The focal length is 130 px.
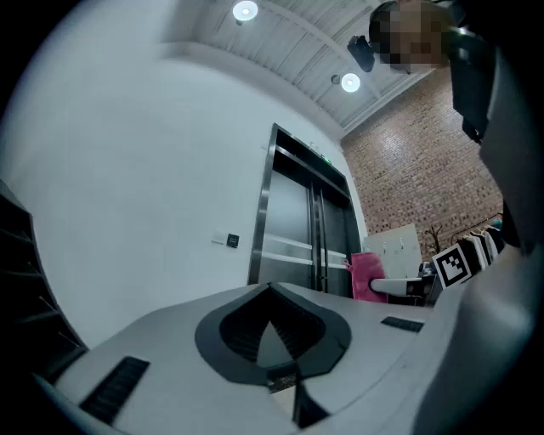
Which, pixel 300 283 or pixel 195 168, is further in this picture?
pixel 300 283

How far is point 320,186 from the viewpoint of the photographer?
1990mm

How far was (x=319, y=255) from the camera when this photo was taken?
1503mm

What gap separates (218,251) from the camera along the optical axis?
0.814 m

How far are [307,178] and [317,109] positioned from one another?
119.26 inches

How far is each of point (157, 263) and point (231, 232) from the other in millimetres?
525

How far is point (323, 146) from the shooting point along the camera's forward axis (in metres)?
2.651

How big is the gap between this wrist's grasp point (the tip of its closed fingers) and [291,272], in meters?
1.295

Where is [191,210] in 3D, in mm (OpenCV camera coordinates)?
(-550, -31, 801)

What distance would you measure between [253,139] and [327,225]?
5.236 ft

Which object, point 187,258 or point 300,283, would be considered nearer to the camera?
point 187,258

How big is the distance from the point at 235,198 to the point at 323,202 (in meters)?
1.524

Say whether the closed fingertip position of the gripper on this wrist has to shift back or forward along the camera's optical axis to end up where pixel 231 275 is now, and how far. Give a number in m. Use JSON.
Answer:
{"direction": "forward", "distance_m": 0.689}

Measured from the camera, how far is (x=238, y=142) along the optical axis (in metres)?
1.252

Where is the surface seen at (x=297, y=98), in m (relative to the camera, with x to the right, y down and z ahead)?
(0.708, -3.248, 2.842)

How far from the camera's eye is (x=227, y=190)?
39.33 inches

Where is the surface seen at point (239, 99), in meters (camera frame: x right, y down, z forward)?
(-0.513, -1.822, 1.599)

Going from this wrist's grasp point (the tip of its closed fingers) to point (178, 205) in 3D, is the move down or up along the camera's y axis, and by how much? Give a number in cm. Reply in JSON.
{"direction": "up", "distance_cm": 11.8}

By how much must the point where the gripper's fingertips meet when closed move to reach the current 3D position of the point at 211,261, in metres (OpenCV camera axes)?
(-0.402, 0.250, 0.656)

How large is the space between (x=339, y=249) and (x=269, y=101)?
10.241 feet

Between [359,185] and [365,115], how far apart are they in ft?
8.611

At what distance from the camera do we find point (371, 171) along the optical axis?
8.368 feet

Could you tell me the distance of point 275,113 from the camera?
2.025 metres

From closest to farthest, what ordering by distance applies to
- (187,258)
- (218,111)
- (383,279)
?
(383,279) → (187,258) → (218,111)

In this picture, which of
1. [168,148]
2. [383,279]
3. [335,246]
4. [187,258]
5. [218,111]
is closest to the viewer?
[383,279]

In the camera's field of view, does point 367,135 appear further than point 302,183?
Yes

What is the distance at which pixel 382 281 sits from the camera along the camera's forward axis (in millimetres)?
187
